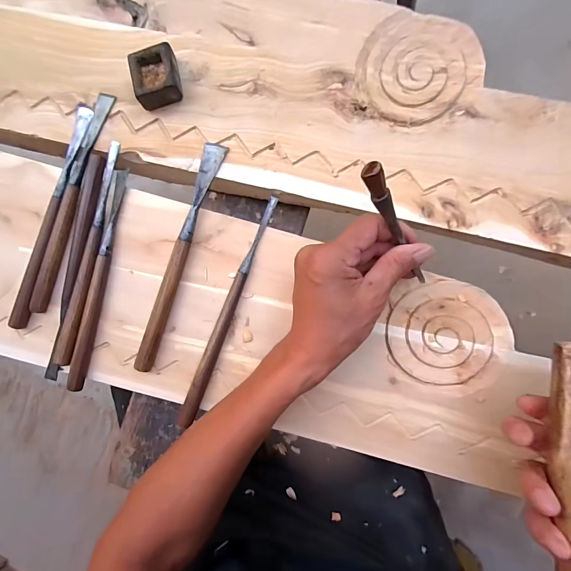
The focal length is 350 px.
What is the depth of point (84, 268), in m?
0.383
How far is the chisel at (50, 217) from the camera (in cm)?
39.6
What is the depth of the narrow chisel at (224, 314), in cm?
36.1
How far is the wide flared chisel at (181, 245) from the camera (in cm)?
37.0
